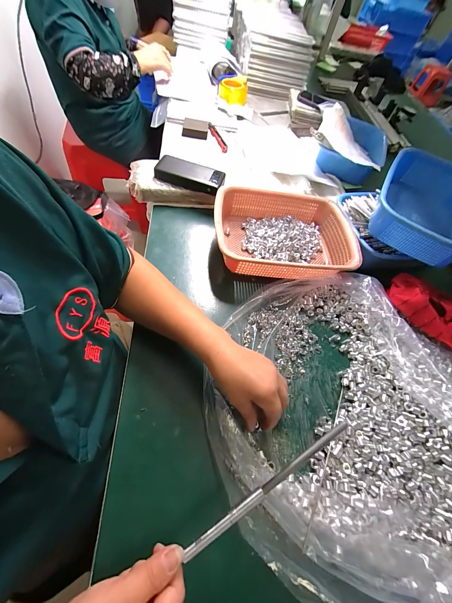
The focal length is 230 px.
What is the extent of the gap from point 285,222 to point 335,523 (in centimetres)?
52.8

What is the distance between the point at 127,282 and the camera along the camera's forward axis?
1.058 feet

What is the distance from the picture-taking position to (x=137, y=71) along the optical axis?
0.730m

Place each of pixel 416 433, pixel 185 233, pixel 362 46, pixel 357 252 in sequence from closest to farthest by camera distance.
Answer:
pixel 416 433, pixel 357 252, pixel 185 233, pixel 362 46

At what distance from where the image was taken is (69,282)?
20.4cm

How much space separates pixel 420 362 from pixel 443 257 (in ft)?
0.670

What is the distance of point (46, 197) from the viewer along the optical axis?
0.654 feet

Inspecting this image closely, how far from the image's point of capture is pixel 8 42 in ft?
2.653

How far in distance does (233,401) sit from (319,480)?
163 mm

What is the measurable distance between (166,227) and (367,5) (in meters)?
2.520

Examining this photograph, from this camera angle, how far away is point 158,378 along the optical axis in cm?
37.1

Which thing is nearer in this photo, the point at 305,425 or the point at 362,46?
the point at 305,425

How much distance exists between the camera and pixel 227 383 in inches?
11.71

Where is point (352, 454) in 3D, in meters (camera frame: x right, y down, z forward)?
(0.181, 0.220, 0.336)

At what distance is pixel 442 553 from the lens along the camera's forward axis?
0.272 metres

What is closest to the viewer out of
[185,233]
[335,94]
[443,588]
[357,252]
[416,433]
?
[443,588]

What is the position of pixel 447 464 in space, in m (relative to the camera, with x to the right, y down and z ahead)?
(0.310, 0.228, 0.328)

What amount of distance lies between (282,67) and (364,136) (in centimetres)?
43.0

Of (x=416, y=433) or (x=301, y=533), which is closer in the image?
(x=301, y=533)

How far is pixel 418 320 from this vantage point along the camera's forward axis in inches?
16.43

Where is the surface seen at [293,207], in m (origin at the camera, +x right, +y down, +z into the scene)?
(0.161, -0.224, 0.560)

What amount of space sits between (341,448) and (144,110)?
1.321 metres

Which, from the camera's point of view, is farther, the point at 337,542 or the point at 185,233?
the point at 185,233
